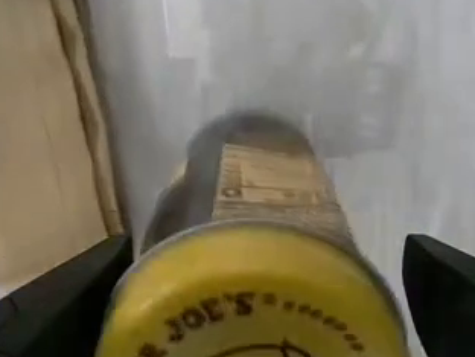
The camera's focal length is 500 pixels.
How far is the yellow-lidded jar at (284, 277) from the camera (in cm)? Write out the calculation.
Actual size: about 3.8 cm
Edges: (122, 277), (381, 277)
Size in pixels = 381 - 122 = 259 px
Depth = focal length * actual size / size in pixels = 500 * 3.8 / 259 = 7.3 cm
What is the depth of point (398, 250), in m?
0.189
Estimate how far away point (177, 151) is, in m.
0.176
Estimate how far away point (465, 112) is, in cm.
17.2
